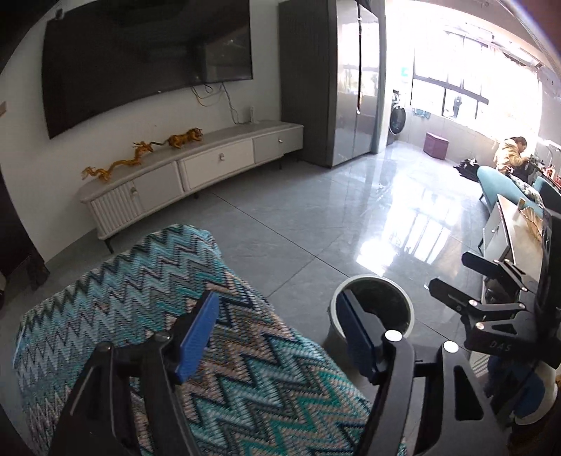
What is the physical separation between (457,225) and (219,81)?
210.5 cm

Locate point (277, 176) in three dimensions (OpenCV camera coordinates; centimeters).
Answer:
(0.0, -50.5, 176.4)

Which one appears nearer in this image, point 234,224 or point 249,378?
point 249,378

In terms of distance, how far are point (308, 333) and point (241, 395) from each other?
1.870 ft

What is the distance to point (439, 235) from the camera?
1143 millimetres

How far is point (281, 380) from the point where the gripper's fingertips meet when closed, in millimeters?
169

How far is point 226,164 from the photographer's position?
1.434m

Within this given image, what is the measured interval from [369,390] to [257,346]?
0.568 metres

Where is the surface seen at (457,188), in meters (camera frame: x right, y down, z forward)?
(2.018, -0.535, 1.754)

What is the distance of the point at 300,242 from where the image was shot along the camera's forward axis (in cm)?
112.1

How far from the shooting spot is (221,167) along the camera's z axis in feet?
4.658

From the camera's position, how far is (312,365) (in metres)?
0.236

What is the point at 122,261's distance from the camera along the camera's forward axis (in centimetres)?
37.0

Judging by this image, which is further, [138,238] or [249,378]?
[138,238]

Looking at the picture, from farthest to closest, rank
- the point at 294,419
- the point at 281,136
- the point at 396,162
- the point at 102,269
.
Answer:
the point at 396,162 > the point at 281,136 > the point at 102,269 > the point at 294,419

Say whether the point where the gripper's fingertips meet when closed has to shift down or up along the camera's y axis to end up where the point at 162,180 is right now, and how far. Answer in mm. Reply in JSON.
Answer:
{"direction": "up", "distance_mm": 370}

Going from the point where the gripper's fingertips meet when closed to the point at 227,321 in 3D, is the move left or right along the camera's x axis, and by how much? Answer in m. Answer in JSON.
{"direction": "left", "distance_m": 0.072}

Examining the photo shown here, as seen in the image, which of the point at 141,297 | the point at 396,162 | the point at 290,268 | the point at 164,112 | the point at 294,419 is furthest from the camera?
the point at 396,162

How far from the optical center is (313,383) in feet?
0.712

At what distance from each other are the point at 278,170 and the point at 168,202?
1.015 metres

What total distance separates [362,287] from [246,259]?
1.927 feet

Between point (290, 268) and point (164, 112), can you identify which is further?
point (164, 112)

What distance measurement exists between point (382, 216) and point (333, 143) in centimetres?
79.0

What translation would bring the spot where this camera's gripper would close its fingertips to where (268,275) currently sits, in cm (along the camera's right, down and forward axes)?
(-3.9, 13.8, 82.4)

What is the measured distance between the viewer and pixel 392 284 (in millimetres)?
568

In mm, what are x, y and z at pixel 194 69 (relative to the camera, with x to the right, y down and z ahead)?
(-572, -1150, 1077)

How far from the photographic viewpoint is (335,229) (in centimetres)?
119.8
